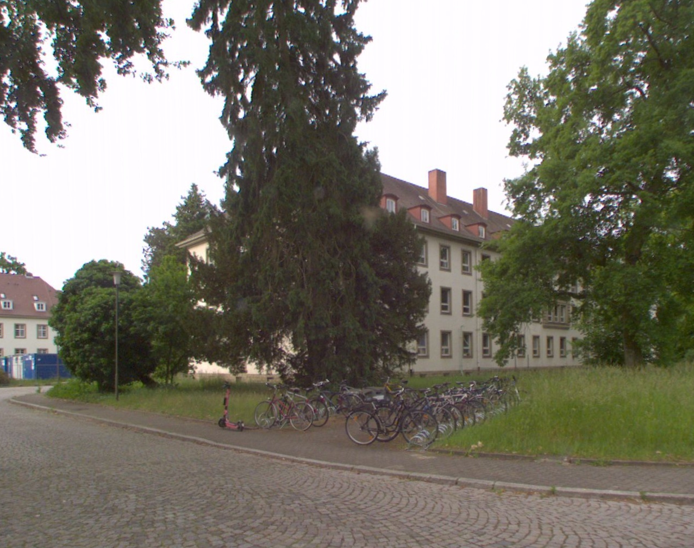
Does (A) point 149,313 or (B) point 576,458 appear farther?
(A) point 149,313

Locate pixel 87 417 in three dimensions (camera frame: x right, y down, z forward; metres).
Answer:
(-8.75, 4.82, 17.47)

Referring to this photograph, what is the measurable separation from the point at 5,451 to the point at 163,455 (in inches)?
145

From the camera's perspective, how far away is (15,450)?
34.2ft

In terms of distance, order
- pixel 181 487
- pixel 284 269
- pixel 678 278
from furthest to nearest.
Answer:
pixel 678 278
pixel 284 269
pixel 181 487

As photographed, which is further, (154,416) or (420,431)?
(154,416)

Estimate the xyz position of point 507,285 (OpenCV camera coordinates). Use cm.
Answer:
(1010, 82, 3325)

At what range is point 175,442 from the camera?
11687 millimetres

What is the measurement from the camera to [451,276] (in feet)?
144

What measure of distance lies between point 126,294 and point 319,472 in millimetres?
20659

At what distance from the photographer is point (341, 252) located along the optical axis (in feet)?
67.3

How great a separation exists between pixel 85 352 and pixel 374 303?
520 inches

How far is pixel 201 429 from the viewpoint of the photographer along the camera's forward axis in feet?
44.3

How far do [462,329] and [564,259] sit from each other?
56.0 ft

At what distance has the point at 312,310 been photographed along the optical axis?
20.4 m

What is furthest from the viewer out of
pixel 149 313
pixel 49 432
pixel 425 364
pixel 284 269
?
pixel 425 364

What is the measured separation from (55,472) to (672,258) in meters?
26.1

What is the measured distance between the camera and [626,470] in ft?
23.5

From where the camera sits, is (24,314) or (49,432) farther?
(24,314)

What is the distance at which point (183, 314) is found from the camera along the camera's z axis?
84.9 ft

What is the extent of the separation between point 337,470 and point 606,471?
13.1 ft

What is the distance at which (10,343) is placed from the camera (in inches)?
3119

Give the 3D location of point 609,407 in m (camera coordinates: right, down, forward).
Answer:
(4.76, 2.38, 9.17)
